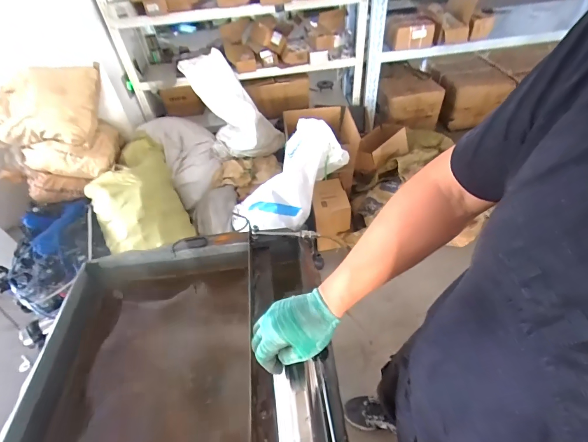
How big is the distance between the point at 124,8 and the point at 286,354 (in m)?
1.921

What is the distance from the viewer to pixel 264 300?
2.332 ft

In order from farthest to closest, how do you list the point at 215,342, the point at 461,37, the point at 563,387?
the point at 461,37
the point at 215,342
the point at 563,387

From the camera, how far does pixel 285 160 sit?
5.146ft

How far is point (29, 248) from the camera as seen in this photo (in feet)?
4.861

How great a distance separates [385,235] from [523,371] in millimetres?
228

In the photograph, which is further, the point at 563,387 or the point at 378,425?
the point at 378,425

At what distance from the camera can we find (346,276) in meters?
0.459

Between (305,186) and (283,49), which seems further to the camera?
(283,49)

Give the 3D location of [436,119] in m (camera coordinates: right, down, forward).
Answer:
(0.956, -0.677, 2.164)

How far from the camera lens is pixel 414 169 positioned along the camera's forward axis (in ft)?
5.465

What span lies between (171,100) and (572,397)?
253.8cm

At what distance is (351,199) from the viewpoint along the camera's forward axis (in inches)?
68.42

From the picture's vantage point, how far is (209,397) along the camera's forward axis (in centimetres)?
73.4

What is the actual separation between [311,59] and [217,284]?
5.330 feet

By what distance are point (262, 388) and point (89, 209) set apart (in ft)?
4.994

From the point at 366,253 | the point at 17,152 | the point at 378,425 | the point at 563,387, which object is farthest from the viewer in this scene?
the point at 17,152

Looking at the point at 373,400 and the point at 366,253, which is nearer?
the point at 366,253

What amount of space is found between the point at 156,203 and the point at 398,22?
1798 millimetres

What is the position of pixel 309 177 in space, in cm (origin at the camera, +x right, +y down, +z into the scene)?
(6.8, -19.4, 142.7)

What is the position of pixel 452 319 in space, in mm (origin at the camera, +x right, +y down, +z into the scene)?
(153, 95, 313)

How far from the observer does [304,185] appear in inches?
56.79

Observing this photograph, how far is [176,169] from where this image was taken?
6.120 feet
